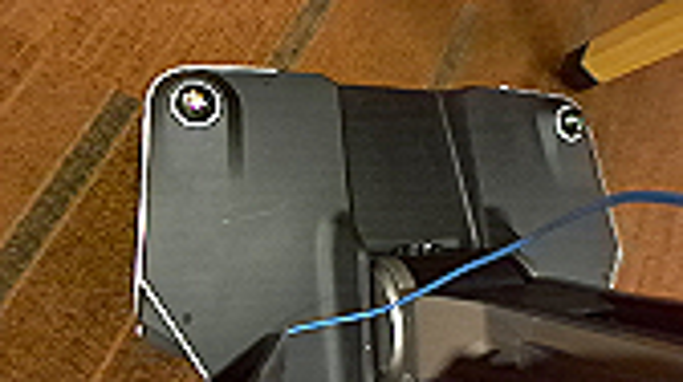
Prompt: Can you tell if the spot at pixel (676, 156) is closer to the camera than the spot at pixel (111, 302)? Answer in JSON.
Response: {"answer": false}

Prompt: Can you tell me which is farther away, the spot at pixel (563, 144) or the spot at pixel (205, 266)? Answer in JSON.
Response: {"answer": "spot at pixel (563, 144)"}

Prompt: Which has the larger depth value, the spot at pixel (201, 83) or the spot at pixel (136, 50)? Answer in JSON.
Response: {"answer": "spot at pixel (136, 50)"}

Prompt: From this vantage point, how far off is the spot at pixel (103, 144), in m? Answer in JSON.
Response: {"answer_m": 0.657}

